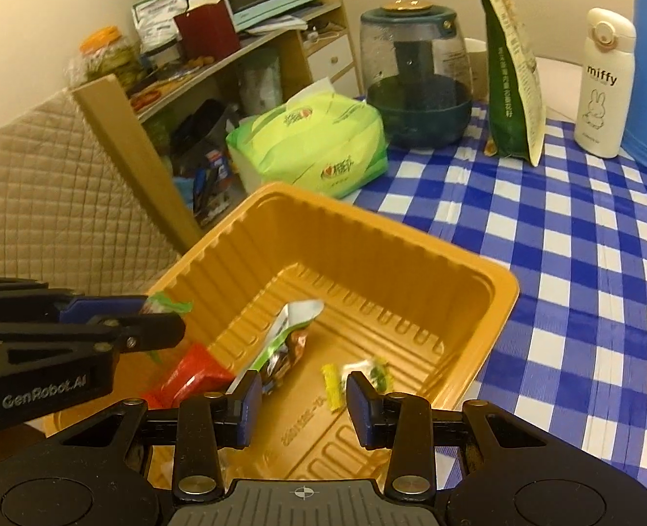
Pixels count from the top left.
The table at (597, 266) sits 254 mm from the camera.
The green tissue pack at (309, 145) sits 320 mm from the camera.
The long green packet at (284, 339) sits 242 mm from the camera.
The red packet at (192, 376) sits 233 mm from the camera.
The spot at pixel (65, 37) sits 652 mm from the camera.
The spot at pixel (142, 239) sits 790 mm from the camera.
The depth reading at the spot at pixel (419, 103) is 354 mm.
